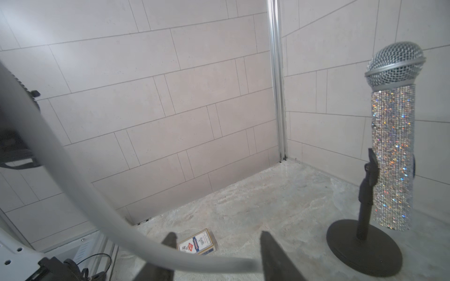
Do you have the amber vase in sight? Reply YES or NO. NO
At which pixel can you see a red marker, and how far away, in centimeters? I can't tell, because I don't see any red marker.
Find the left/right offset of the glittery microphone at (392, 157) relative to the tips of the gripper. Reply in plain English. Centering the tool tip on the glittery microphone at (392, 157) calls for a sideways translation of 22.6 cm right.
